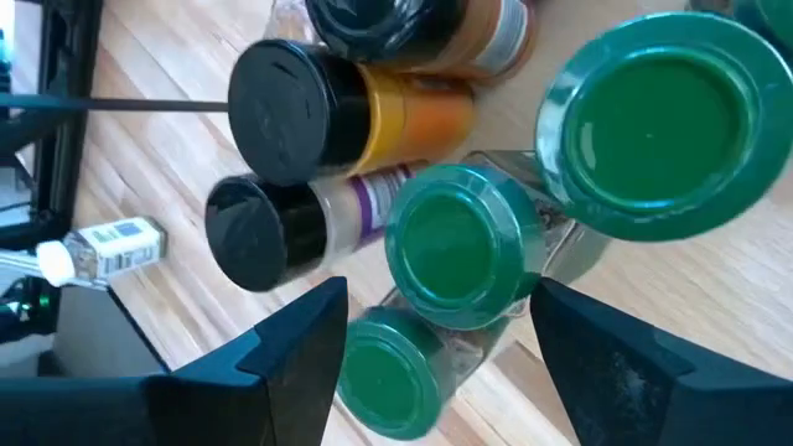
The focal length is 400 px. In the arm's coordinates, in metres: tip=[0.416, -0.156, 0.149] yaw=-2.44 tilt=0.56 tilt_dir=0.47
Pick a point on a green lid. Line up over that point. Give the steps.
Green lid: pixel (461, 248)
Where the gripper would land: (443, 291)
Error right in the picture ≈ 0.007 m
Error up in the picture ≈ 0.015 m
Picture right, in the arm's axes = (cos(yaw), sin(yaw)) = (cos(-2.44), sin(-2.44)) = (-0.764, -0.645)
Picture up, in the arm's axes = (-sin(yaw), cos(yaw)) = (0.645, -0.764)
Move = error right × picture right + error up × picture up = 0.007 × (-0.764, -0.645) + 0.015 × (0.645, -0.764) = (0.004, -0.016) m
Target = tip + move = (0.416, -0.156) + (0.004, -0.016) = (0.420, -0.172) m
Length of the move = √(0.004² + (-0.016)²) = 0.016 m
Lined up before the move (within 0.02 m)? 0.016 < 0.02, so yes
